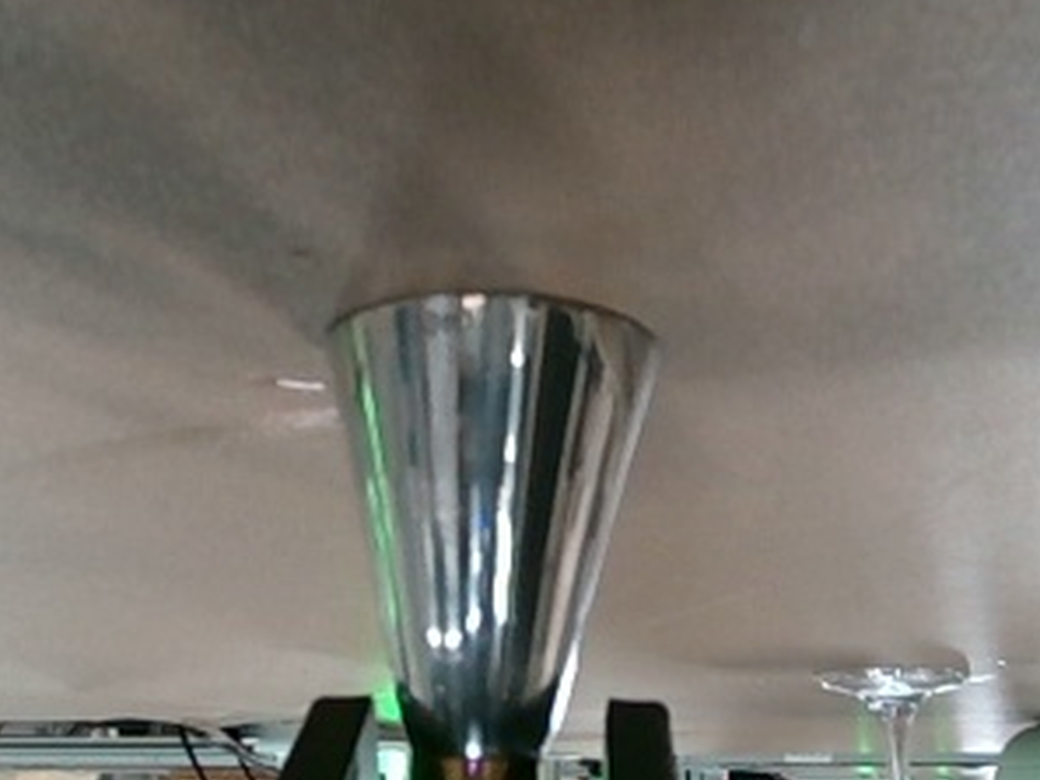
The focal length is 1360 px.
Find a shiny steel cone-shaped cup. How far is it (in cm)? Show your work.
Position in the image: (491, 407)
Edges: (491, 295), (491, 757)
Size in the image = 757 - 295 = 462 px
Actual size: about 4.9 cm
Depth = focal length * actual size / size in the image = 1360 * 4.9 / 462 = 14.4 cm
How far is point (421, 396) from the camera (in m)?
0.15
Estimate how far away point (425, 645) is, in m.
0.14
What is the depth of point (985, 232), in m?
0.13
